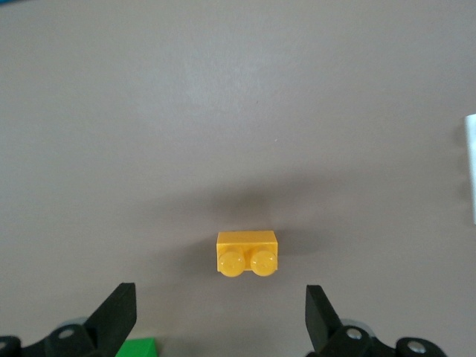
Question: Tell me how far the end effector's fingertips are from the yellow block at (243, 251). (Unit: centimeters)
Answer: My estimate: 12.9 centimeters.

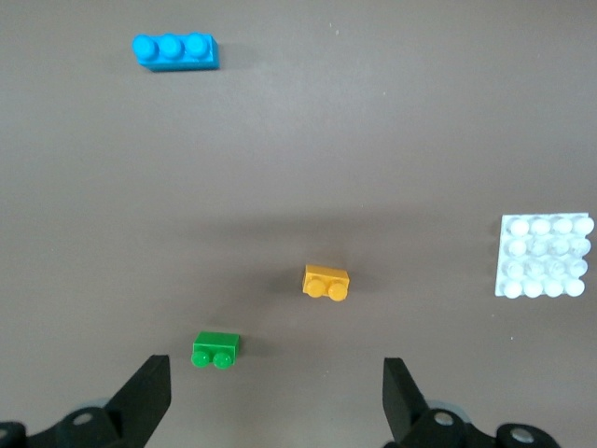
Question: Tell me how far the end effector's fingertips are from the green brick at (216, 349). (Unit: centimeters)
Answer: My estimate: 39.7 centimeters.

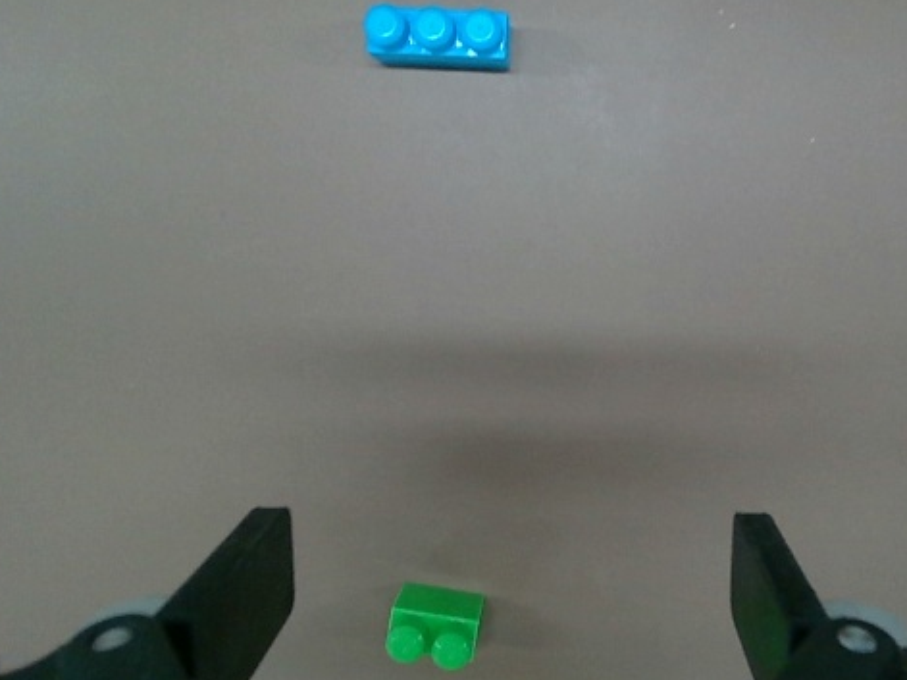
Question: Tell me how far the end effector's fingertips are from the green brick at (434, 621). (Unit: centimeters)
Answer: My estimate: 41.4 centimeters.

